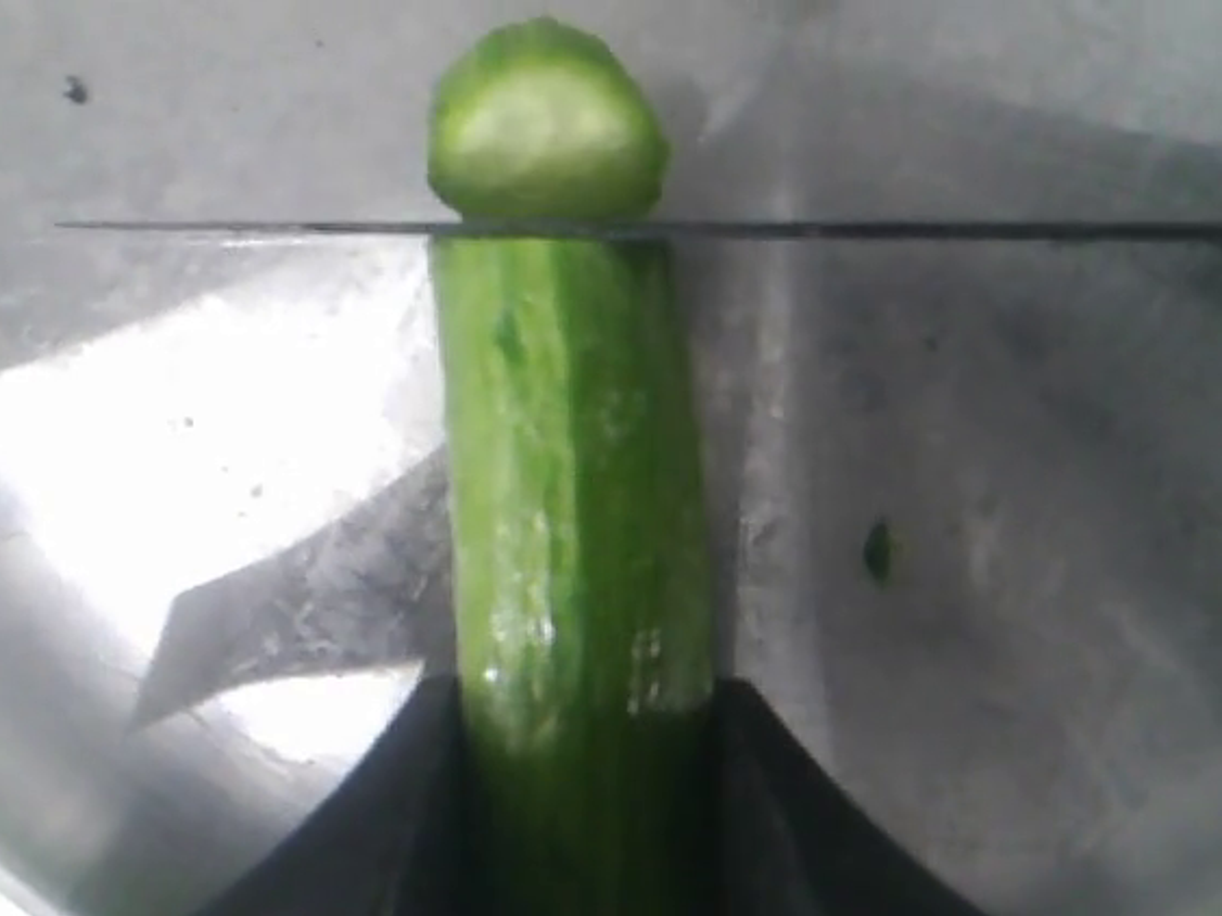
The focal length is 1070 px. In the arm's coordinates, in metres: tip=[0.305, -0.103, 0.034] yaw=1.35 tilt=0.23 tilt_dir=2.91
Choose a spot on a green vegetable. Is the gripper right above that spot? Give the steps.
Green vegetable: at (576, 541)
Spot straight below the gripper: (586, 757)
Error right in the picture ≈ -0.001 m
Error up in the picture ≈ 0.029 m
Picture right, in the arm's axes = (cos(yaw), sin(yaw)) = (cos(1.35), sin(1.35)) = (0.219, 0.976)
Picture up, in the arm's axes = (-sin(yaw), cos(yaw)) = (-0.976, 0.219)
Move = error right × picture right + error up × picture up = -0.001 × (0.219, 0.976) + 0.029 × (-0.976, 0.219) = (-0.029, 0.005) m
Target = tip + move = (0.305, -0.103) + (-0.029, 0.005) = (0.276, -0.098) m
Distance to move = √((-0.029)² + 0.005²) = 0.029 m
Lined up (within 0.02 m)? 0.029 ≥ 0.02, so no
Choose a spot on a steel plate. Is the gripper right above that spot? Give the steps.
Steel plate: at (1012, 652)
Spot straight below the gripper: (586, 757)
Error right in the picture ≈ 0.051 m
Error up in the picture ≈ 0.009 m
Picture right, in the arm's axes = (cos(yaw), sin(yaw)) = (cos(1.35), sin(1.35)) = (0.219, 0.976)
Picture up, in the arm's axes = (-sin(yaw), cos(yaw)) = (-0.976, 0.219)
Move = error right × picture right + error up × picture up = 0.051 × (0.219, 0.976) + 0.009 × (-0.976, 0.219) = (0.002, 0.052) m
Target = tip + move = (0.305, -0.103) + (0.002, 0.052) = (0.307, -0.051) m
Distance to move = √(0.002² + 0.052²) = 0.052 m
Lined up (within 0.02 m)? 0.052 ≥ 0.02, so no
